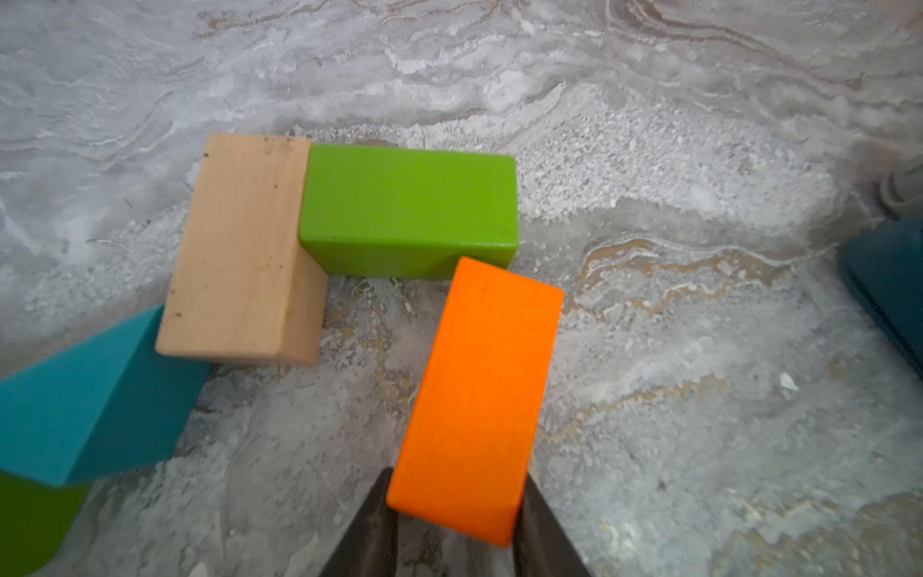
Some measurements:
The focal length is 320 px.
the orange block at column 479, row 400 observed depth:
2.9 inches
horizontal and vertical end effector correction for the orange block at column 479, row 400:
Right: 0.2 inches / up: 1.3 inches
